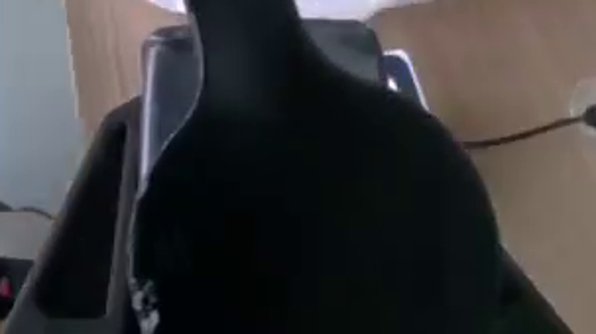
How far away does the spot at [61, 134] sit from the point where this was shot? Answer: 1199 mm
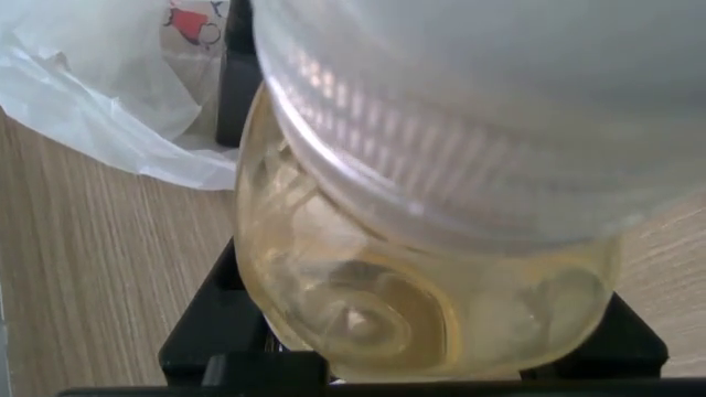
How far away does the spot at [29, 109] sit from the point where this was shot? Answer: 212 mm
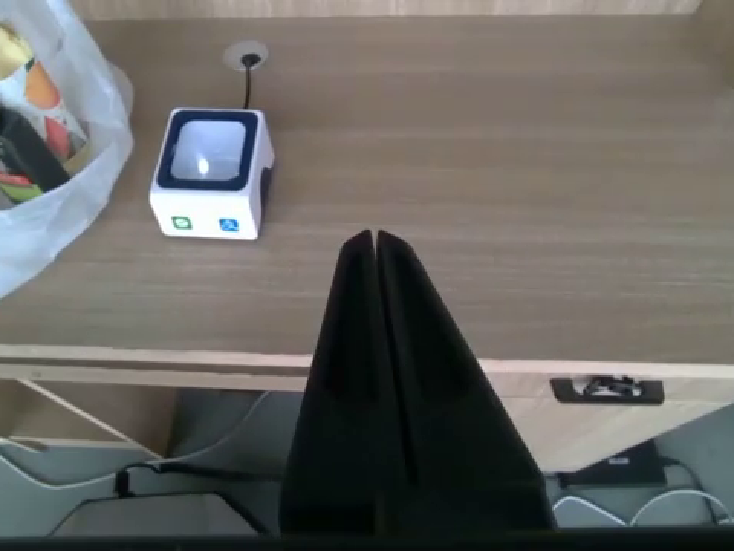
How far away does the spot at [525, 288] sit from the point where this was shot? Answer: 444 mm
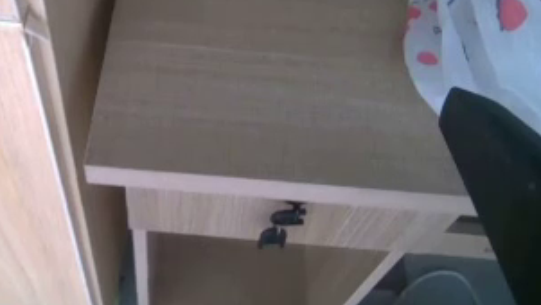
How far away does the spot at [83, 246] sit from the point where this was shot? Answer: 689 mm
